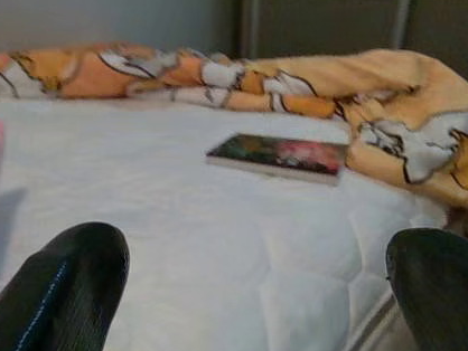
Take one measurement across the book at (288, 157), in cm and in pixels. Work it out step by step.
Actual span ≈ 20.2 cm
Opposite edges: (216, 146), (341, 165)
Apparent span = √((341 - 216)² + (165 - 146)²) = 126 px
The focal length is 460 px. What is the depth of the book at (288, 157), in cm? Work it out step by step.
Depth = focal length × actual span / apparent span = 460 × 20.2 / 126 = 73.7 cm
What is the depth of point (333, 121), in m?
0.885
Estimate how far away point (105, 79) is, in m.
1.011
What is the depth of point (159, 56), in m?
1.004
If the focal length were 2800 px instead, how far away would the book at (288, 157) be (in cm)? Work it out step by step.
Depth = focal length × actual span / apparent span = 2800 × 20.2 / 126 = 448.9 cm
